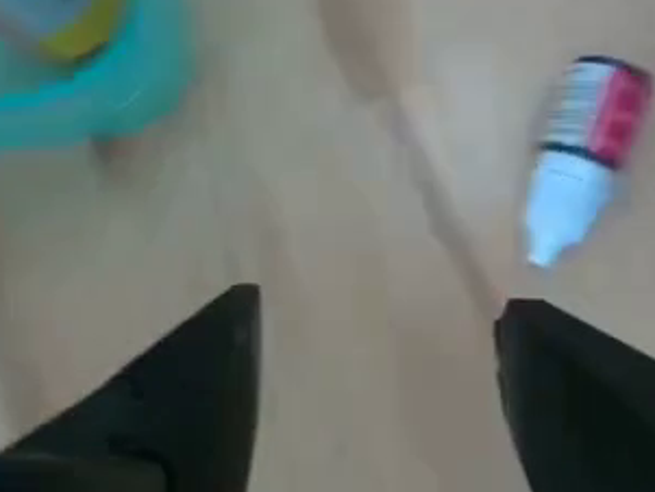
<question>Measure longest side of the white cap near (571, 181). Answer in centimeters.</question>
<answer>2.5 cm</answer>
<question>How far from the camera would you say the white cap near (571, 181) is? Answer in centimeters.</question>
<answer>15.6 cm</answer>
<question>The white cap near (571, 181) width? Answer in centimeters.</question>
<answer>1.5 cm</answer>
